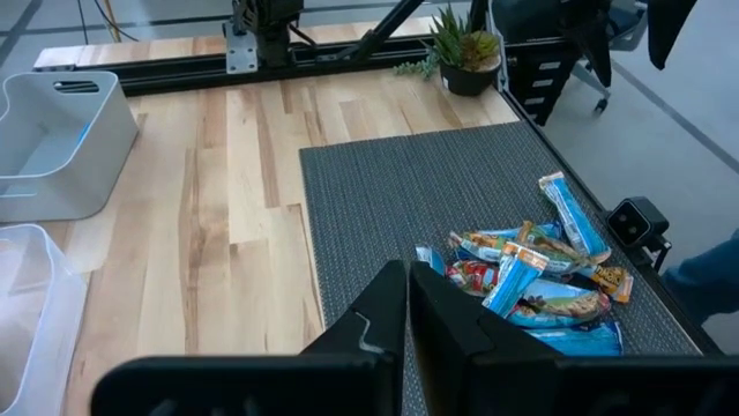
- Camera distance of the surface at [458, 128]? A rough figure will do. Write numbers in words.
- Fifty-seven centimetres.
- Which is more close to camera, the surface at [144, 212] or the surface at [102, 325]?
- The surface at [102, 325].
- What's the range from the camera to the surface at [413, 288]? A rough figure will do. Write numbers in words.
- Nine centimetres.
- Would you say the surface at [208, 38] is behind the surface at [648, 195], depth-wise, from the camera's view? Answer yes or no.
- No.
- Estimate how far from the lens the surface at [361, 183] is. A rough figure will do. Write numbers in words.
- Fifty centimetres.
